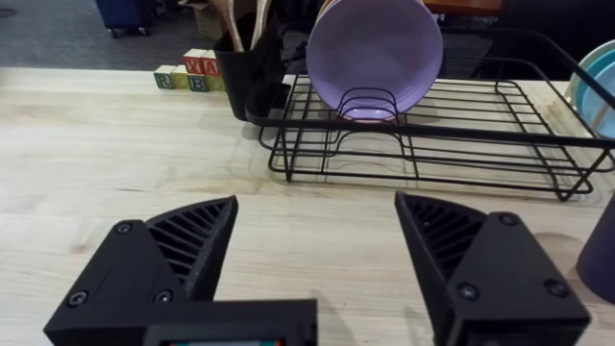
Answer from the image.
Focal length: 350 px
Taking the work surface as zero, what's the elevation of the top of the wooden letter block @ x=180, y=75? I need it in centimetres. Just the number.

3.1

